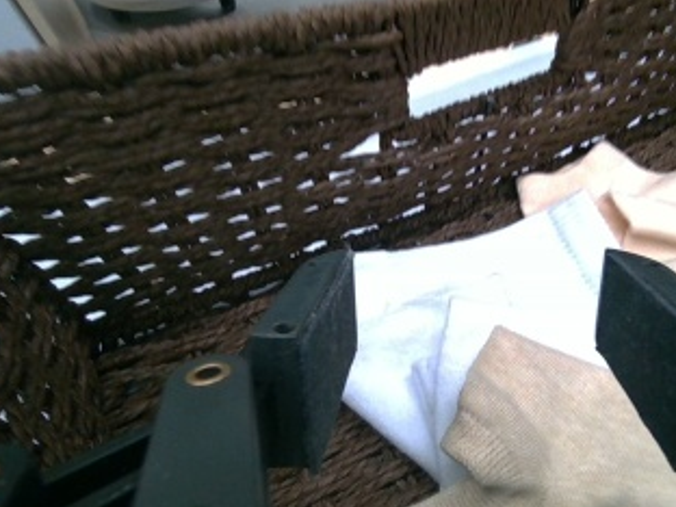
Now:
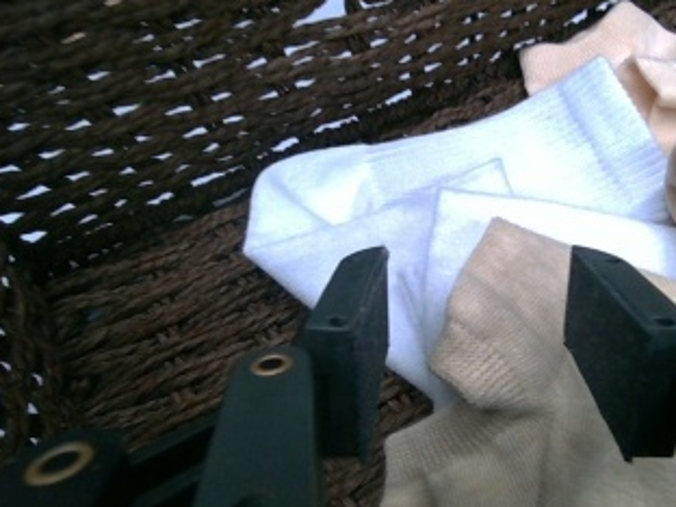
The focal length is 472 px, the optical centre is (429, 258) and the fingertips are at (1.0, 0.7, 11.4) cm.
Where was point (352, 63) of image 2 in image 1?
[381, 187]
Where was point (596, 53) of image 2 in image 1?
[580, 184]
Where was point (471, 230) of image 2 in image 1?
[477, 334]
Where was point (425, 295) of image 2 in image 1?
[436, 387]
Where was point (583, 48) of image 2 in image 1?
[570, 179]
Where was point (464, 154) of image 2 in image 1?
[470, 264]
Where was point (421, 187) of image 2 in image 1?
[432, 291]
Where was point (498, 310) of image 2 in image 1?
[499, 402]
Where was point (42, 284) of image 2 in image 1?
[95, 359]
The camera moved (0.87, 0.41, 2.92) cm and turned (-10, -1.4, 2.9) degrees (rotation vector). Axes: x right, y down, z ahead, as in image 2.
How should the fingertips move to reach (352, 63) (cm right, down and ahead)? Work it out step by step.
Same point in image 1: (381, 187)
Lens distortion: small
With the camera's turn undone = (381, 187) rotated by (10, 1.4, -2.9) degrees = (385, 102)
Shift in y = 102 - 63 = 39 px
Pixels from centre = 102 - 258 = -156 px
Depth = (focal length * move down - pixels from centre * move ahead) / shift = (472 * 0.41 - (-156) * 2.92) / 39 = (193.52 - (-455.52)) / 39 = 649.04 / 39 = 16.6 cm
Right of the camera = (x - centre x) * depth / focal length = (352 - 429) * 16.6 / 472 = -2.7 cm
Down from the camera = (y - centre y) * depth / focal length = (63 - 258) * 16.6 / 472 = -6.9 cm
Offset = (right, down, depth) - fingertips = (-2.7, -6.9, 16.6) - (1.0, 0.7, 11.4) = (-3.7, -7.6, 5.2) cm
Would closing now pinch that exact spot? no
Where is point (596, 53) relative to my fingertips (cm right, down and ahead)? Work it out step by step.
Same point in image 1: (580, 184)
Lens distortion: small
With the camera's turn undone = (580, 184) rotated by (10, 1.4, -2.9) degrees = (594, 87)
Shift in y = 87 - 53 = 34 px
Pixels from centre = 87 - 258 = -171 px
Depth = (focal length * move down - pixels from centre * move ahead) / shift = (472 * 0.41 - (-171) * 2.92) / 34 = (193.52 - (-499.32)) / 34 = 692.84 / 34 = 20.4 cm
Right of the camera = (x - centre x) * depth / focal length = (596 - 429) * 20.4 / 472 = 7.2 cm
Down from the camera = (y - centre y) * depth / focal length = (53 - 258) * 20.4 / 472 = -8.9 cm
Offset = (right, down, depth) - fingertips = (7.2, -8.9, 20.4) - (1.0, 0.7, 11.4) = (6.2, -9.6, 9.0) cm
Would closing now pinch that exact spot? no
